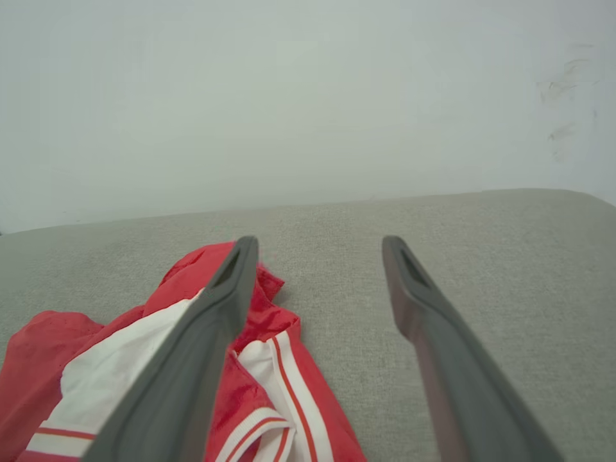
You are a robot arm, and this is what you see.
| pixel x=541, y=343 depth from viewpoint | 23.5 centimetres |
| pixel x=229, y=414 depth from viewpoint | 19.7 centimetres |
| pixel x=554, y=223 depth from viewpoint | 35.9 centimetres |
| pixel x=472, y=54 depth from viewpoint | 49.5 centimetres |
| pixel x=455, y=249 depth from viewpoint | 33.8 centimetres |
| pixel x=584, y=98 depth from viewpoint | 50.2 centimetres |
